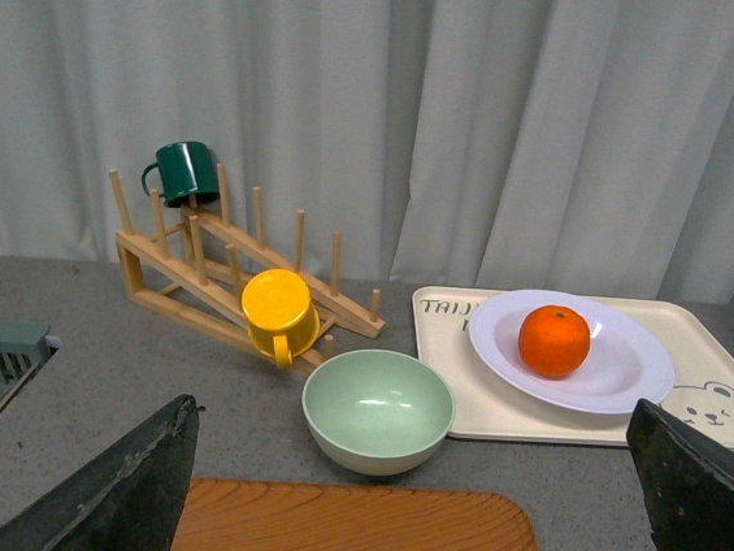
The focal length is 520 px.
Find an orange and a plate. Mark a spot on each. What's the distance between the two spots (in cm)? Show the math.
Orange: at (552, 341), depth ≈ 54.2 cm
Plate: at (628, 367), depth ≈ 60.6 cm
Gap in the image plane ≈ 11.8 cm
Depth gap = 60.6 - 54.2 = 6.4 cm
Total distance = √(gap in the image plane² + depth gap²) = √(11.8² + 6.4²) = 13.4 cm
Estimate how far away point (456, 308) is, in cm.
70.4
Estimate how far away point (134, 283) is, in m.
0.656
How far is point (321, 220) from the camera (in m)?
0.702
